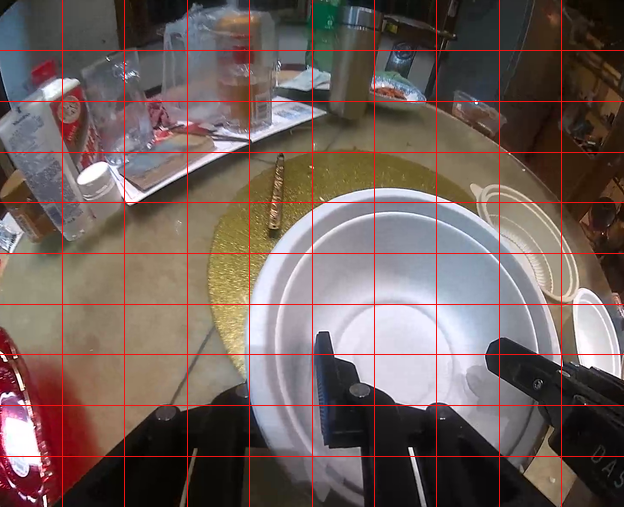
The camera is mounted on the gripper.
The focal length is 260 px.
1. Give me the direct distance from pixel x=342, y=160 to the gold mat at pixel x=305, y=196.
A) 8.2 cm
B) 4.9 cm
A
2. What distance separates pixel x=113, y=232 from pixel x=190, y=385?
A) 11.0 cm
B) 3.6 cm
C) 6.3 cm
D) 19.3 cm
D
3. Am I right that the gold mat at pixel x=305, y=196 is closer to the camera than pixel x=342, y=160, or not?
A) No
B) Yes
B
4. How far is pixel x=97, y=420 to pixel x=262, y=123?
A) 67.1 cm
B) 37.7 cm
B
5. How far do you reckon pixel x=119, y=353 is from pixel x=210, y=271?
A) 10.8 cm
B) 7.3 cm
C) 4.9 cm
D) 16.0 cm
A
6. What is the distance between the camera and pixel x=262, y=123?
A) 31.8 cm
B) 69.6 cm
A
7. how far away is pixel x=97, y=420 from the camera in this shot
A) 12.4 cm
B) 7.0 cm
A
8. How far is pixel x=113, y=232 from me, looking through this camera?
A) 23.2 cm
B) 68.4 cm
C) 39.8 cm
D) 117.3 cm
A
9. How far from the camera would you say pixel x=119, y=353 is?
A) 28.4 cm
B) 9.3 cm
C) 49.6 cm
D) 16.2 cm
D
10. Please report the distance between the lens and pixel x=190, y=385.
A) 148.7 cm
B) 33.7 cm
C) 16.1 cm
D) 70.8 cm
C
